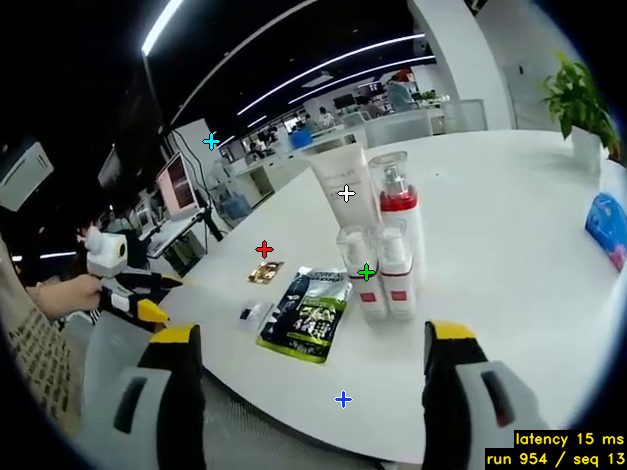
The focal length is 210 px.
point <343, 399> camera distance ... 0.15 metres
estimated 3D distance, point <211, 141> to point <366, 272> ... 4.63 metres
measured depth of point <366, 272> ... 0.18 metres
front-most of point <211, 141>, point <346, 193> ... Point <346, 193>
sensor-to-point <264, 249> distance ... 0.51 metres
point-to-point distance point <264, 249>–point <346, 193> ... 0.35 metres
